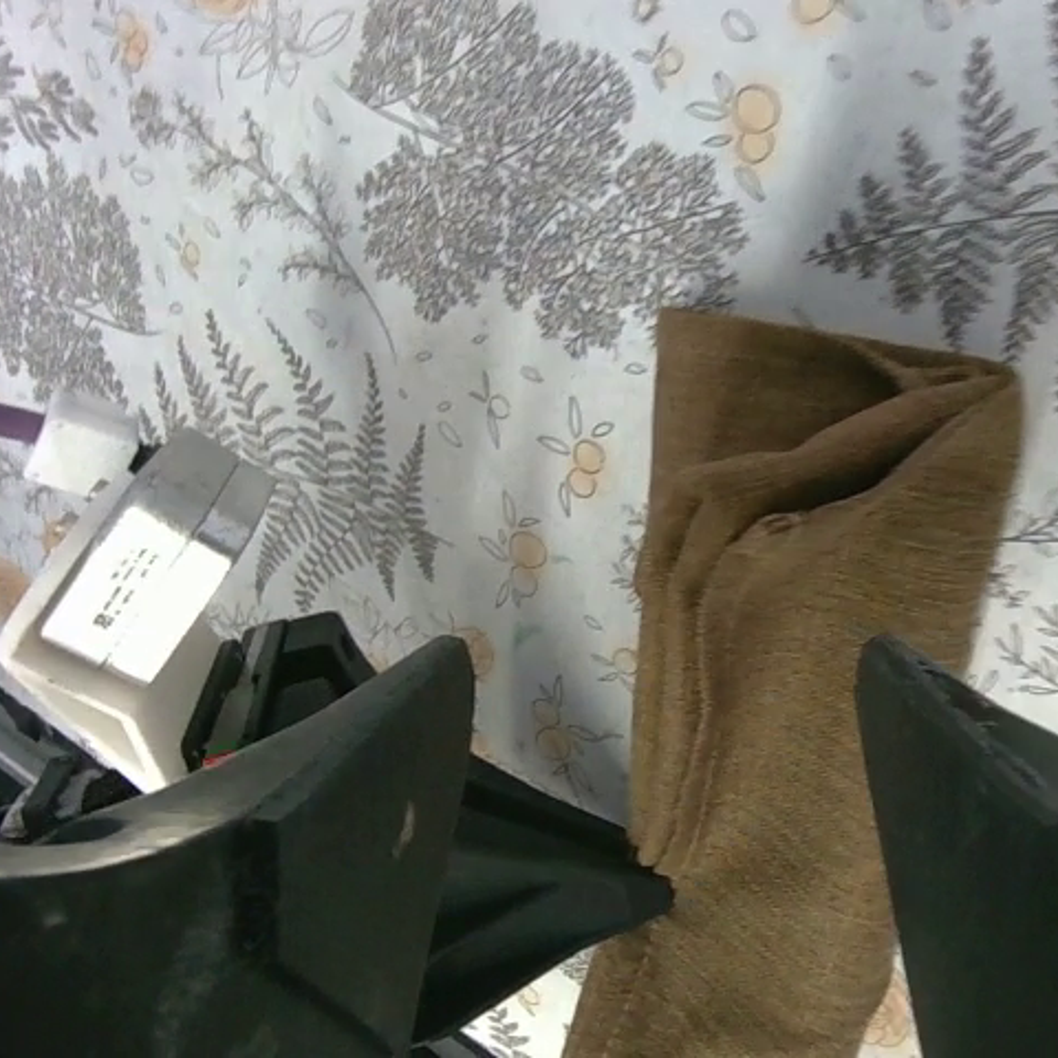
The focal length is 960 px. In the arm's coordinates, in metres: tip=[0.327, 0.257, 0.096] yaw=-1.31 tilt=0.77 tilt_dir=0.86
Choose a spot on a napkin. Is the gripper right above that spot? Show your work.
Napkin: at (827, 530)
Going straight down, the gripper lands at: (815, 551)
Error right in the picture: about 0.002 m
Error up in the picture: about 0.005 m
Picture right, in the arm's axes = (cos(yaw), sin(yaw)) = (cos(-1.31), sin(-1.31)) = (0.258, -0.966)
Picture up, in the arm's axes = (-sin(yaw), cos(yaw)) = (0.966, 0.258)
Move = error right * picture right + error up * picture up = 0.002 * (0.258, -0.966) + 0.005 * (0.966, 0.258) = (0.005, -0.001) m
Goal = tip + move = (0.327, 0.257) + (0.005, -0.001) = (0.332, 0.256) m
Length of the move = sqrt(0.005^2 + (-0.001)^2) = 0.005 m
Lined up (within 0.02 m)? 0.005 < 0.02, so yes
